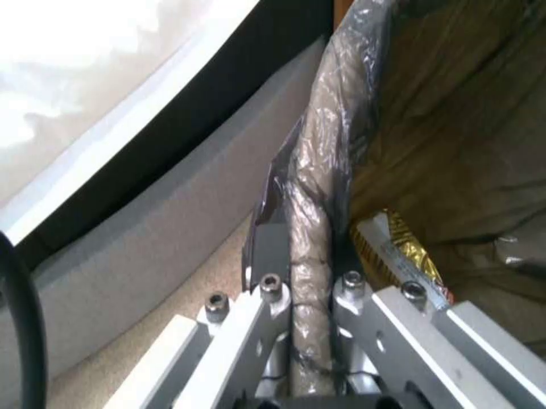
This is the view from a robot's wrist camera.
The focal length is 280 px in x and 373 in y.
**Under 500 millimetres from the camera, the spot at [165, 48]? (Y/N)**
Y

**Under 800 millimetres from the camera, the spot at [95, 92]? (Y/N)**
Y

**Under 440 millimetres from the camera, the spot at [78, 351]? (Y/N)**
N

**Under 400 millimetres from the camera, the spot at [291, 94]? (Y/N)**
N

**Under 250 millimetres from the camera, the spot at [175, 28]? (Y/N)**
N

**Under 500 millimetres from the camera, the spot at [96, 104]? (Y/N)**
Y

